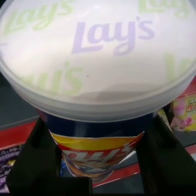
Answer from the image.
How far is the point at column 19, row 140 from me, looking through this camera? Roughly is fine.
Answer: That's 358 millimetres.
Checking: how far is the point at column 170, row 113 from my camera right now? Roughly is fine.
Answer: I'd say 783 millimetres.
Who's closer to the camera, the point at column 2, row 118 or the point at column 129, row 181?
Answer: The point at column 2, row 118, it seems.
